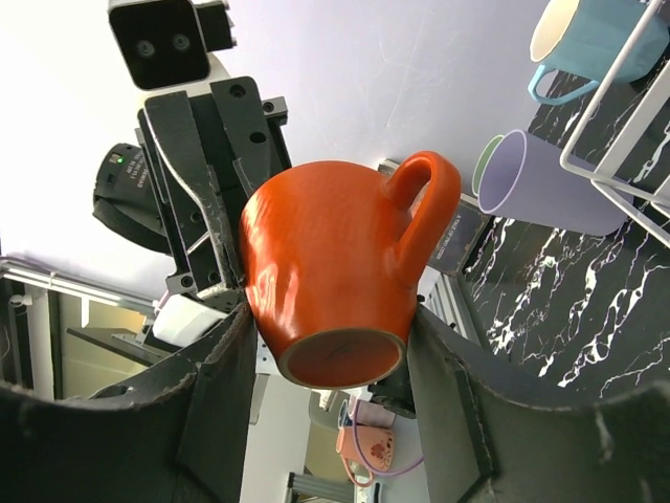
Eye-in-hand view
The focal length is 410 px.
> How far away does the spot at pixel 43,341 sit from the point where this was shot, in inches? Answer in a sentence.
Looking through the camera, the spot at pixel 43,341 is about 114.4 inches away.
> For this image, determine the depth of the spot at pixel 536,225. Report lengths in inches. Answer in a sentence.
The spot at pixel 536,225 lies at roughly 21.8 inches from the camera.
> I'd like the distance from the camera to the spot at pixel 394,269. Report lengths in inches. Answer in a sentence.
From where the picture was taken, the spot at pixel 394,269 is about 4.7 inches away.
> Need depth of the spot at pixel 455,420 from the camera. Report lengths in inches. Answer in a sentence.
From where the picture was taken, the spot at pixel 455,420 is about 3.5 inches away.
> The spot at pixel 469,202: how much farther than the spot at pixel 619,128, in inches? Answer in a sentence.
The depth of the spot at pixel 469,202 exceeds that of the spot at pixel 619,128 by 9.4 inches.
